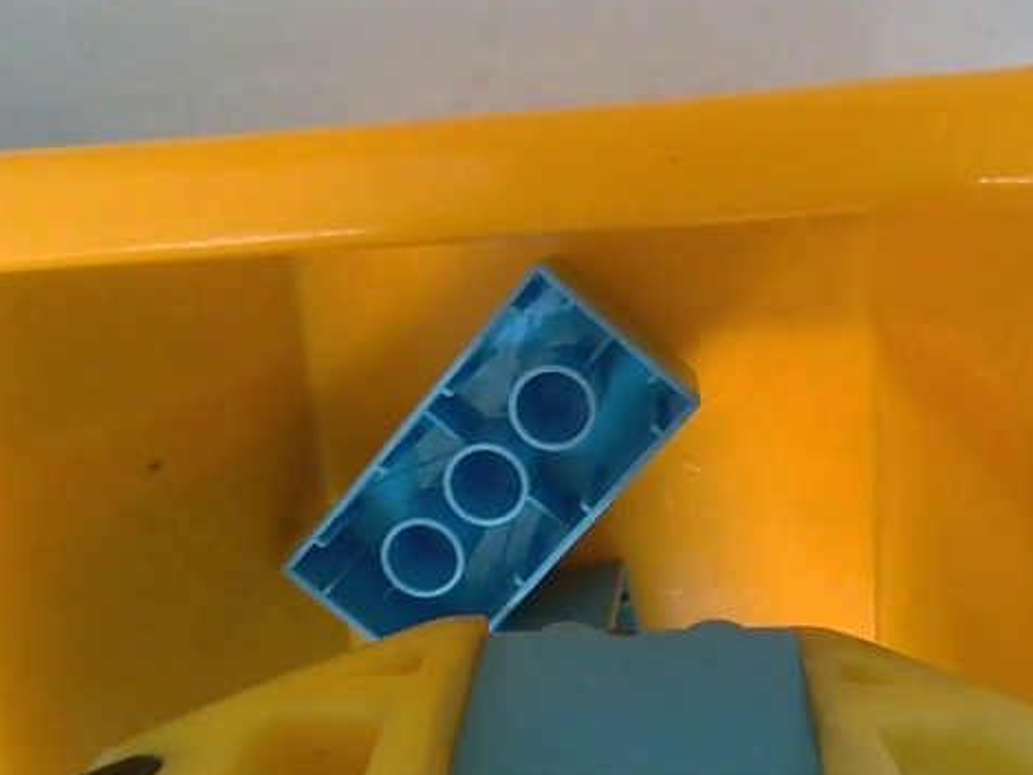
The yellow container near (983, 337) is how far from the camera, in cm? About 9.5 cm from the camera.
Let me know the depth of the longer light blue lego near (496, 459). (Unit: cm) 12.4 cm or so.
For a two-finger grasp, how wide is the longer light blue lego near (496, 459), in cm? About 2.9 cm across.
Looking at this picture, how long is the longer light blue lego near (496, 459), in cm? I'd guess 5.8 cm.
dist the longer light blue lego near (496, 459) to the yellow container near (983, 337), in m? Close to 0.067 m.
